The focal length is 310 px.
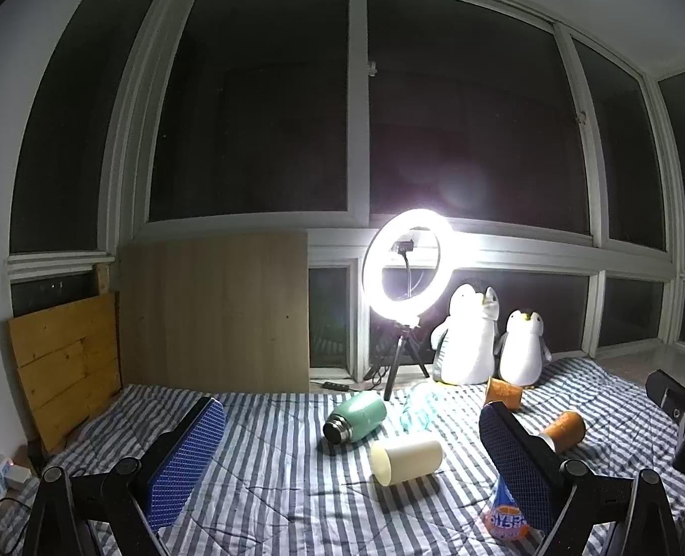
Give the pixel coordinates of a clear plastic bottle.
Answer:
[416, 408]

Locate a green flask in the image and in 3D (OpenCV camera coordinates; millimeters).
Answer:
(356, 419), at (24, 251, 514)

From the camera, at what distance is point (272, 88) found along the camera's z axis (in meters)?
0.79

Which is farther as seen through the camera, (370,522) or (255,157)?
(255,157)

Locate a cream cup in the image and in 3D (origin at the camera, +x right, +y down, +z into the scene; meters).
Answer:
(406, 461), at (0.093, 0.264, 0.385)

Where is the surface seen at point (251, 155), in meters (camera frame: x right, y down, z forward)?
(-0.254, -0.349, 0.803)

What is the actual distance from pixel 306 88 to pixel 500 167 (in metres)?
0.65

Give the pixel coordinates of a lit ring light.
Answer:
(409, 263)

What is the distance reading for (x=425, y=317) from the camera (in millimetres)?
877

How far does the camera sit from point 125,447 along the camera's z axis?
41.9 cm

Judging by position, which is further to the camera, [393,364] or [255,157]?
[255,157]

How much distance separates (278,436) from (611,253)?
1.25m

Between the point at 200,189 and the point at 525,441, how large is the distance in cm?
91.7

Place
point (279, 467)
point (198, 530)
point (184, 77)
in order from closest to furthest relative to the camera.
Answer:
point (198, 530)
point (279, 467)
point (184, 77)

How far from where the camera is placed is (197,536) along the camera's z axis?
0.853ft

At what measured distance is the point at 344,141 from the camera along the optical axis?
2.655ft

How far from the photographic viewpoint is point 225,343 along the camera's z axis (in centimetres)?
73.0

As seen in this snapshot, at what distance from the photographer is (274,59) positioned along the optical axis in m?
0.78

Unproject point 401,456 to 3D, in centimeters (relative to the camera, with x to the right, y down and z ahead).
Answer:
(8.4, 25.5, 38.7)

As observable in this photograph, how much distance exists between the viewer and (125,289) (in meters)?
0.74

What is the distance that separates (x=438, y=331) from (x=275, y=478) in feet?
1.94
